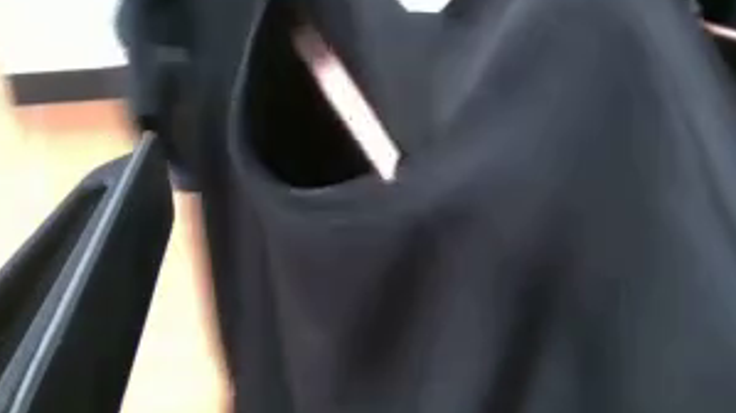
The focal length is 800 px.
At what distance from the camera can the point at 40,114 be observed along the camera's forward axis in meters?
1.78

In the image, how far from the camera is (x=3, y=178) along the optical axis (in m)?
1.62

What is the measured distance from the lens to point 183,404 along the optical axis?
1271mm

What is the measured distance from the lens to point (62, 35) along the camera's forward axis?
1.78 meters

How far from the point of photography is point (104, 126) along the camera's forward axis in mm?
1760

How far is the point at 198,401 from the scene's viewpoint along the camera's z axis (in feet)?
4.18
